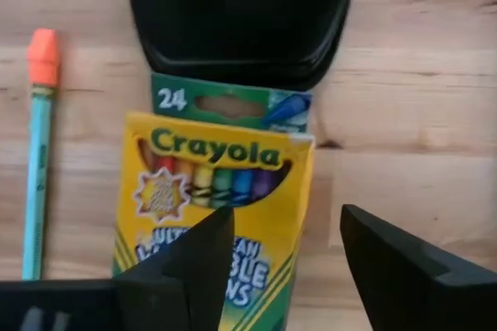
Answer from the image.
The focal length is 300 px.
If the end effector should aim straight at the black mount at <238, 37>, what in-plane move is needed?
left 0.021 m; up 0.062 m
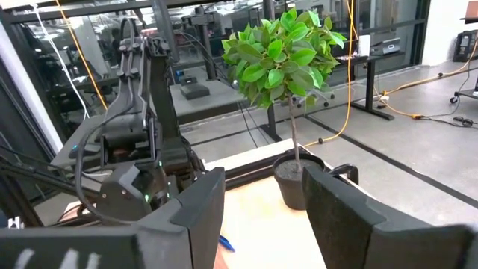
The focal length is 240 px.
If the end effector should aim straight at the potted plant at <287, 60>, what in-plane move is needed?
right 0.059 m; up 0.029 m
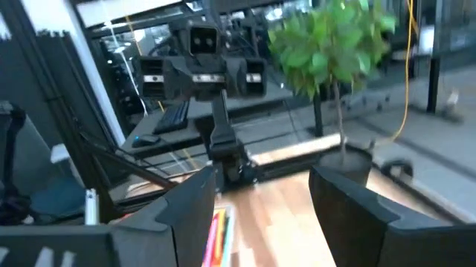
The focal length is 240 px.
If the end effector should aim straight at the markers at <220, 230>, what in-plane move is needed?
left 0.058 m; down 0.310 m
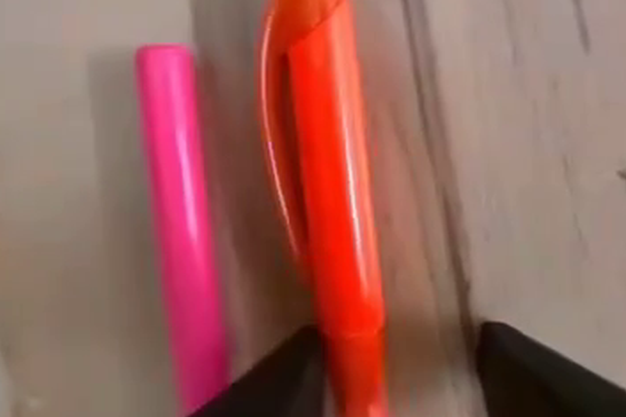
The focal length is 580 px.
If the end effector should aim straight at the pink marker at <185, 212>, what in-plane move is needed?
left 0.036 m; up 0.030 m
